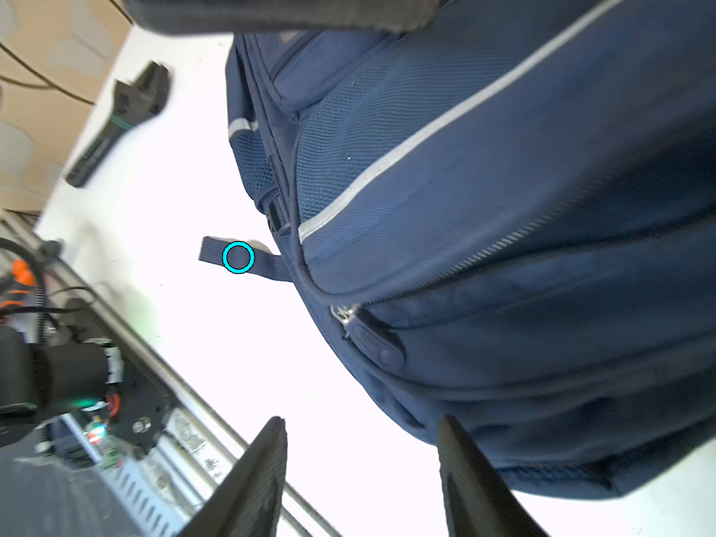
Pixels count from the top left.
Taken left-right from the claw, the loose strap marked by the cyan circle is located 12.0 centimetres to the left.
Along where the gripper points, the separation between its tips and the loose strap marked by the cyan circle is 21.3 centimetres.
